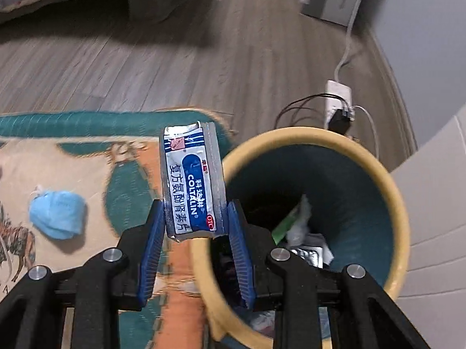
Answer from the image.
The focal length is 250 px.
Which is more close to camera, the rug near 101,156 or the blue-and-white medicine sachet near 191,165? the blue-and-white medicine sachet
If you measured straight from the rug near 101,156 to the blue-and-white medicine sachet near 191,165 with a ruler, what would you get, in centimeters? roughly 20.9 centimeters
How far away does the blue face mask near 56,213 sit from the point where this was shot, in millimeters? roughly 238 millimeters
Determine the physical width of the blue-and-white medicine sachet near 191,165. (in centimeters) roughly 2.9 centimeters
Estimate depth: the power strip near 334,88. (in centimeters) roughly 63.1 centimeters
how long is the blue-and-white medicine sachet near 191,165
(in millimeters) roughly 55 millimeters
